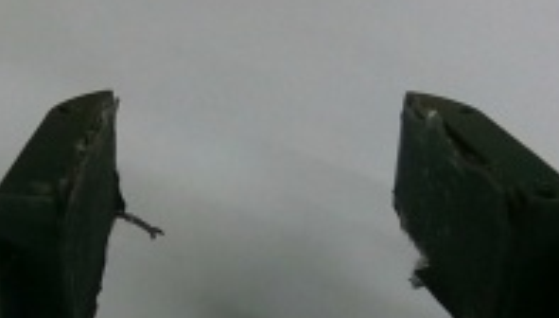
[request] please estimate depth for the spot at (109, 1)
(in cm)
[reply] Roughly 17.7 centimetres.
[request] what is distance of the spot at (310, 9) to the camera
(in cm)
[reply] Roughly 18.4 centimetres.
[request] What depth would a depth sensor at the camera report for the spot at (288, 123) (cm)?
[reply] Roughly 16.2 centimetres.
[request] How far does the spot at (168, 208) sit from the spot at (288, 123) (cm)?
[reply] Roughly 3.9 centimetres.
